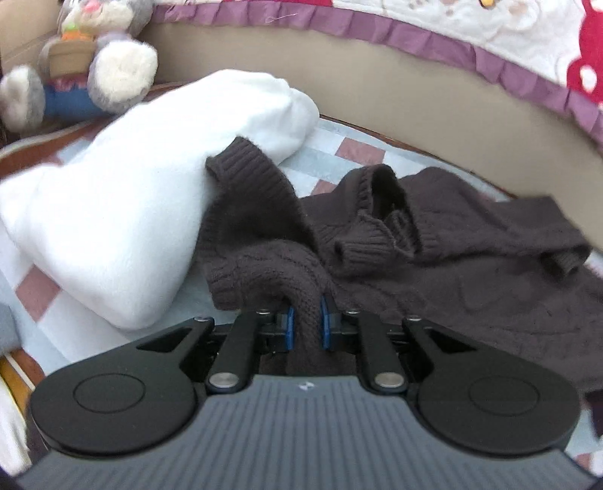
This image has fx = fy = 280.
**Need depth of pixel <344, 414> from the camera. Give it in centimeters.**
5.5 centimeters.

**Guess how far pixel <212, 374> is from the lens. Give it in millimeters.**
67 millimeters.

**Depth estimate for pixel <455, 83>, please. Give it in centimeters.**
33.5 centimeters.

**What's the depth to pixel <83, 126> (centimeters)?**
36.0 centimeters.

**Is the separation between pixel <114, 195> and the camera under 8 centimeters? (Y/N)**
N.

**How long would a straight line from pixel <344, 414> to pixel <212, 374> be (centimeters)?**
3.6 centimeters.

